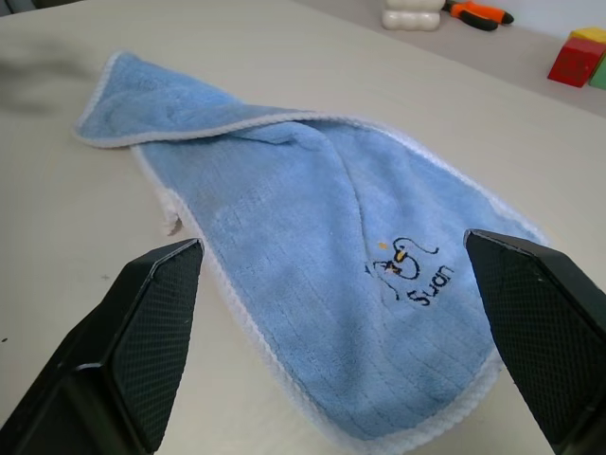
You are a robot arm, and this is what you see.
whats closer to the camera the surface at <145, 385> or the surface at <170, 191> The closer one is the surface at <145, 385>.
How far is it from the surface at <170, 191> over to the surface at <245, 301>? Straight line: 12 cm.
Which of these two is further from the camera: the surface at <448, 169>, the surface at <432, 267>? Farther: the surface at <448, 169>
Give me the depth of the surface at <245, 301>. Approximately 22 cm.
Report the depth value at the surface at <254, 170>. That's 31 cm.
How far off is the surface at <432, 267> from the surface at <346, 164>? roughly 11 cm
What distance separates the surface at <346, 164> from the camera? Close to 30 cm.
